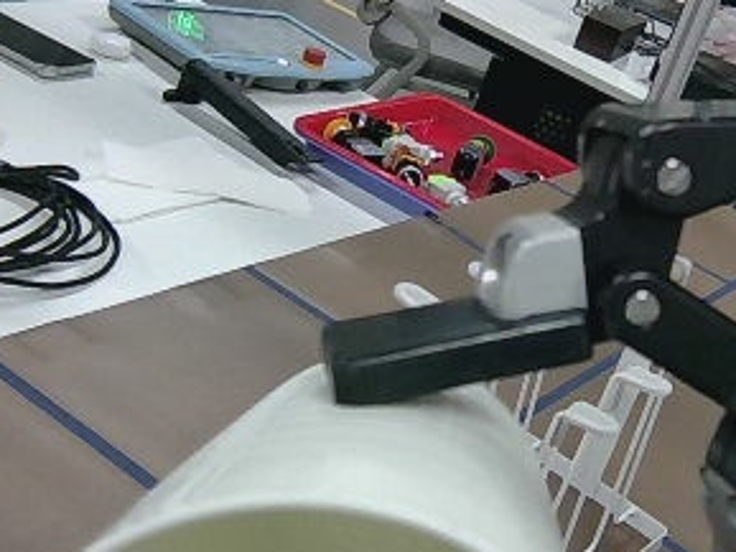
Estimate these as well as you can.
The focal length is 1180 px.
Estimate the camera's range to pixel (556,75). 220 centimeters or so.
Tell which is farther away: pixel (98,44) or pixel (599,16). Pixel (599,16) is the farther one.
Camera-wise, pixel (365,138) or pixel (678,540), which is closer? pixel (678,540)
